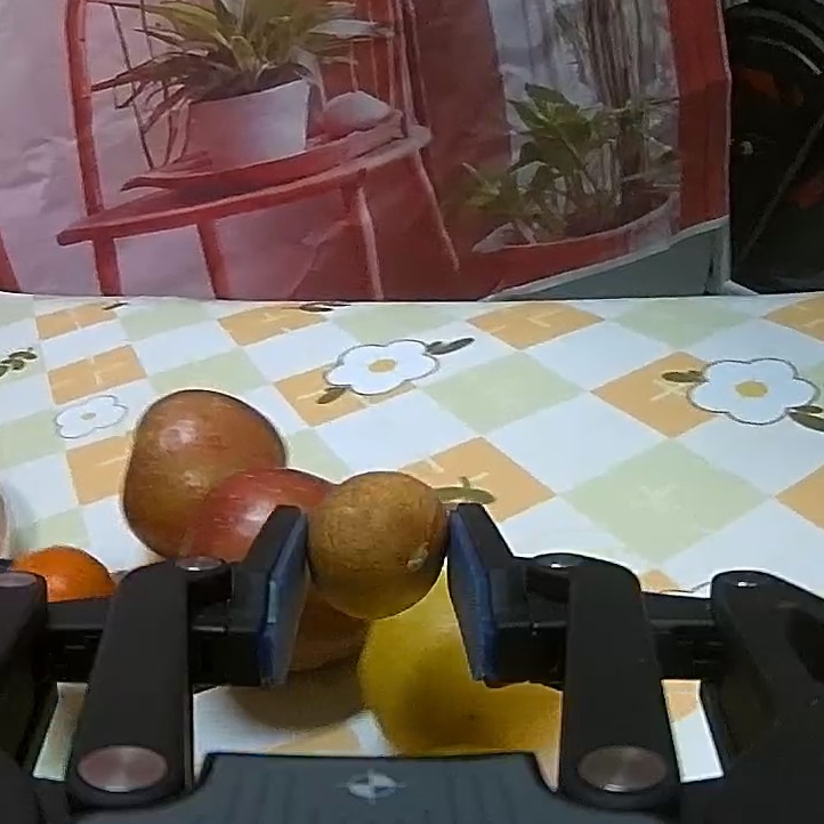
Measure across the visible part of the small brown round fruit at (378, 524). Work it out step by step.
Physical size ≈ 2.5 cm
Opposite edges: (378, 471), (378, 618)
Size in the image = 618 - 471 = 147 px
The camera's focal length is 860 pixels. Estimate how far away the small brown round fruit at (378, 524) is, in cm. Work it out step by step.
Distance from the camera = focal length * physical size / size in the image = 860 * 2.5 / 147 = 14.6 cm
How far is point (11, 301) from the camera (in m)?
0.628
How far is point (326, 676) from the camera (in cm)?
24.4
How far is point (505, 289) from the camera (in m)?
1.153
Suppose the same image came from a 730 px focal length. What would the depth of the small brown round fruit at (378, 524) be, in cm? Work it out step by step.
Distance from the camera = focal length * physical size / size in the image = 730 * 2.5 / 147 = 12.4 cm
